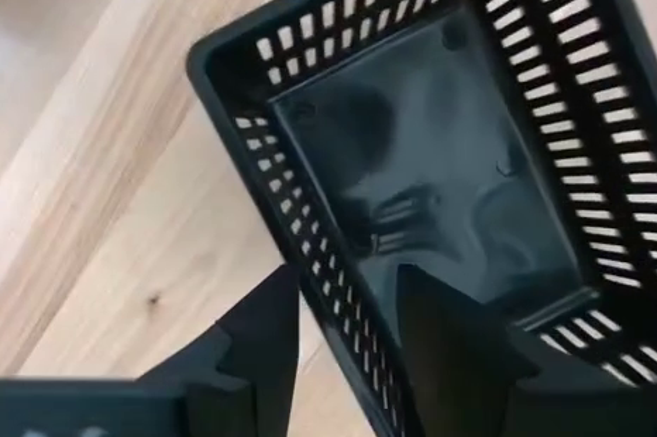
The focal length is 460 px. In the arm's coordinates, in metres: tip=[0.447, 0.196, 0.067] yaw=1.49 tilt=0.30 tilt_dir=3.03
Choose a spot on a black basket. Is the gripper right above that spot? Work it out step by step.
Black basket: at (437, 100)
Where the gripper would land: (325, 251)
Error right in the image: about 0.044 m
Error up in the image: about 0.058 m
Image right, in the arm's axes = (cos(yaw), sin(yaw)) = (cos(1.49), sin(1.49)) = (0.081, 0.997)
Image up, in the arm's axes = (-sin(yaw), cos(yaw)) = (-0.997, 0.081)
Move = error right * image right + error up * image up = 0.044 * (0.081, 0.997) + 0.058 * (-0.997, 0.081) = (-0.054, 0.049) m
Goal = tip + move = (0.447, 0.196) + (-0.054, 0.049) = (0.393, 0.245) m
Length of the move = sqrt((-0.054)^2 + 0.049^2) = 0.073 m
Lined up (within 0.02 m)? 0.073 >= 0.02, so no
